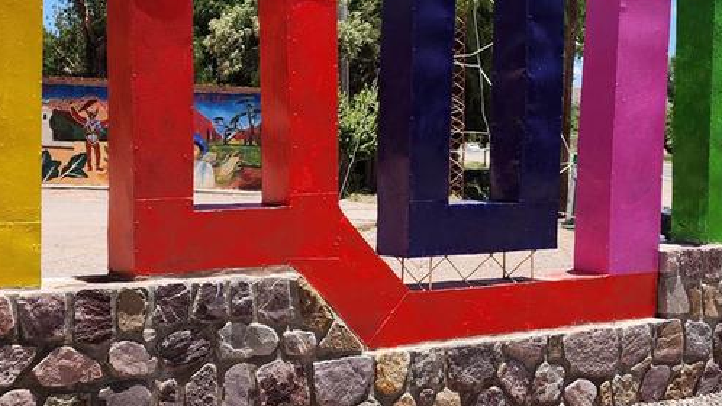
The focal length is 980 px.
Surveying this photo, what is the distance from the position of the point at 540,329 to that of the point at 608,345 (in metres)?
0.55

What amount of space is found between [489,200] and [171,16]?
2.57 meters

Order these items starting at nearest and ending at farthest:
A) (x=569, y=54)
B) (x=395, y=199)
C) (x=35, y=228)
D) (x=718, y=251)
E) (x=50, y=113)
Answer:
(x=35, y=228)
(x=395, y=199)
(x=718, y=251)
(x=569, y=54)
(x=50, y=113)

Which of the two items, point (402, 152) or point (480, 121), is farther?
point (480, 121)

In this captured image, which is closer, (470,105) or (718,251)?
(718,251)

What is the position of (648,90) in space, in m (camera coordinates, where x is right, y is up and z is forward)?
(2.10, 0.82, 7.00)

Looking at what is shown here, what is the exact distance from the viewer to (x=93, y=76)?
102 feet

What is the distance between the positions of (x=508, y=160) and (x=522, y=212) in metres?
0.37

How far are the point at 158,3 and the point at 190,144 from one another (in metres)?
0.80

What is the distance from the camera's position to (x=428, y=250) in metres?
6.18

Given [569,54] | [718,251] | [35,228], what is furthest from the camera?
[569,54]

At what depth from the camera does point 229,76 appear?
29.7 meters

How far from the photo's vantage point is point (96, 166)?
85.8 feet

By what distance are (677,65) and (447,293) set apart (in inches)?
104

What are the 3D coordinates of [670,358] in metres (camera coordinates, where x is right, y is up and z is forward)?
(2.25, -1.12, 7.06)

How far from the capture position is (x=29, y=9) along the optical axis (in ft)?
16.9

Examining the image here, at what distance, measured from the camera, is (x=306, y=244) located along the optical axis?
578 centimetres

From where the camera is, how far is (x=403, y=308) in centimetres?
607

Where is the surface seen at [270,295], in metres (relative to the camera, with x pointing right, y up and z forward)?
(-0.51, -0.51, 5.59)

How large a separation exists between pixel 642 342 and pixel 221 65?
2422 cm

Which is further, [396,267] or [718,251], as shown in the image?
[396,267]

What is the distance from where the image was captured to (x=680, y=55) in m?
7.27

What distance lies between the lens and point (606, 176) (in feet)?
22.6
